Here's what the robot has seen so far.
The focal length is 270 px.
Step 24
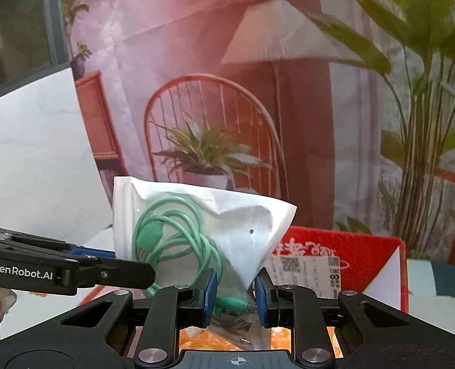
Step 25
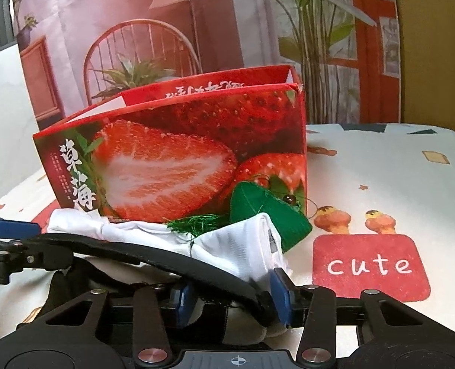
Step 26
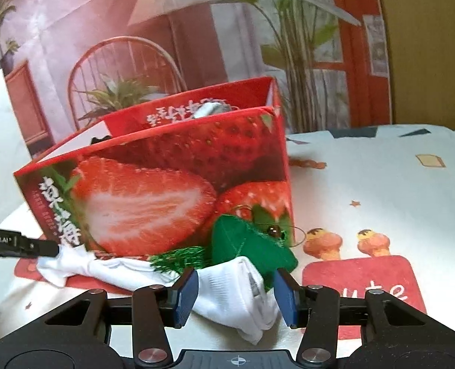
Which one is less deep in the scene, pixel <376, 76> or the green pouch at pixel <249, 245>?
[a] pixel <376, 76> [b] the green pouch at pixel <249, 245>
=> b
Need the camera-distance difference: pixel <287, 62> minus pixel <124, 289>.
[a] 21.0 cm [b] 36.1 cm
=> b
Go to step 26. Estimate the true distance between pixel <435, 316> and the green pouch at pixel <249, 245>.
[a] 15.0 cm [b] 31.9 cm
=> a
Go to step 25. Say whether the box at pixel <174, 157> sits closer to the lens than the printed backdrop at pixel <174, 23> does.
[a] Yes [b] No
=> a
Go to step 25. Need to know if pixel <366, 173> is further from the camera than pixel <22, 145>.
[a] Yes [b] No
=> b
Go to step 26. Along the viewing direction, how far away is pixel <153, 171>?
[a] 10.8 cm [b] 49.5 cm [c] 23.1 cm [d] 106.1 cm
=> c
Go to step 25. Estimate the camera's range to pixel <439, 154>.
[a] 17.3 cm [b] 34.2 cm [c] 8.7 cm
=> b
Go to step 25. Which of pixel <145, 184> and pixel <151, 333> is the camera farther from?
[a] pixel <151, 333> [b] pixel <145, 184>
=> b
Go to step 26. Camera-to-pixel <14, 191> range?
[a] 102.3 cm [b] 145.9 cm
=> a
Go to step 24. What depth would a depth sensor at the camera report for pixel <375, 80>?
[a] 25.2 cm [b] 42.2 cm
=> b
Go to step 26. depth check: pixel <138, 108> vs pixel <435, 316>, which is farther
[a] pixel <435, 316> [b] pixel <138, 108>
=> b
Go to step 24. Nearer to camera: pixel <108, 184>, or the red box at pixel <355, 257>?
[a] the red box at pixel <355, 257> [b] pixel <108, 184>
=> a
